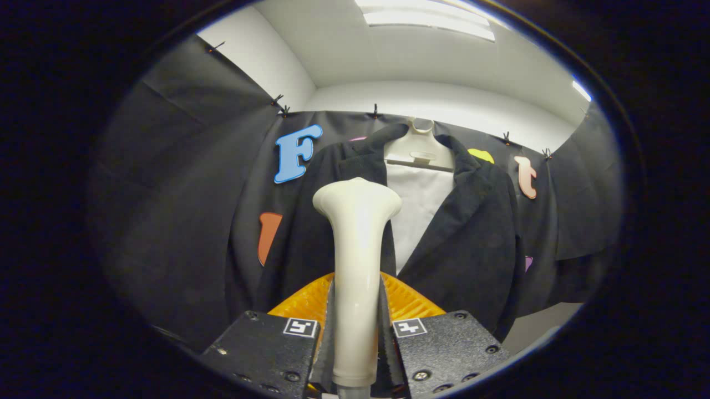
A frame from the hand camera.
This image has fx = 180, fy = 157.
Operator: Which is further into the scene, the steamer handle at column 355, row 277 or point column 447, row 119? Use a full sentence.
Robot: Of the steamer handle at column 355, row 277 and point column 447, row 119, the one farther from the camera is point column 447, row 119.
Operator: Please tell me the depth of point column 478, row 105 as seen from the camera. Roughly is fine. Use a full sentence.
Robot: Point column 478, row 105 is at a depth of 43in.
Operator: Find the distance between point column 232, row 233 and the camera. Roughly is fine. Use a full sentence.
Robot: Seen from the camera, point column 232, row 233 lies at a depth of 25in.
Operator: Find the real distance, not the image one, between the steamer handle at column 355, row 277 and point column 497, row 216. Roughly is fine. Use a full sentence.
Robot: Measured in 3D, the distance from the steamer handle at column 355, row 277 to point column 497, row 216 is 9in.
